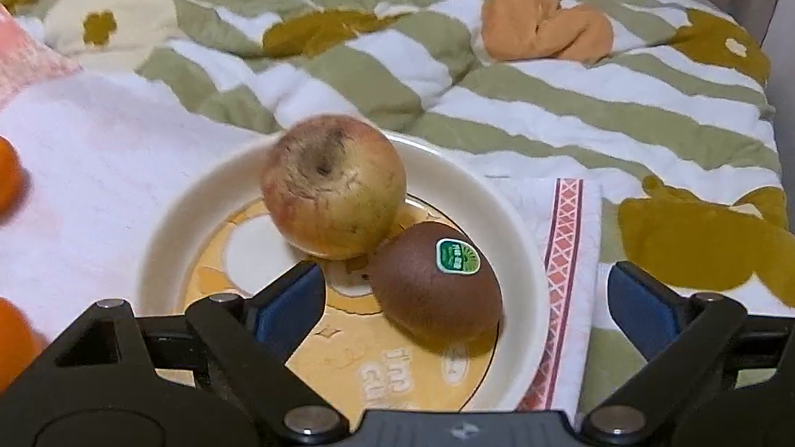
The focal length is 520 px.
If you index the photo as a matrix with rows counted from the top, does the brown kiwi sit in a later row than the red-yellow apple? yes
Suppose the picture is shown in a mirror. Does the cream plate located at (519, 247) then appear on the left? yes
